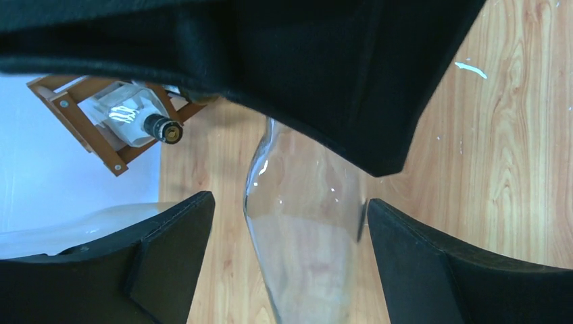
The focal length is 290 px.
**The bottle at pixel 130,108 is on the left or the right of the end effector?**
left

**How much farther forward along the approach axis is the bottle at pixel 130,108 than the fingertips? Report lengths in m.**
0.218 meters

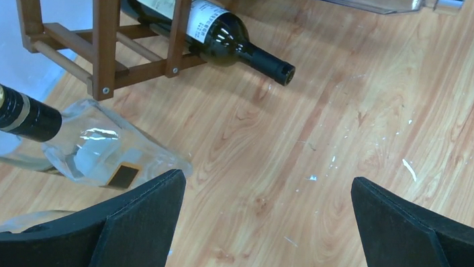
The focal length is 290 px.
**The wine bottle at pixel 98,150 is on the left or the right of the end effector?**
left

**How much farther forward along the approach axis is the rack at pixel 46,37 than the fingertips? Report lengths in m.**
0.225 meters

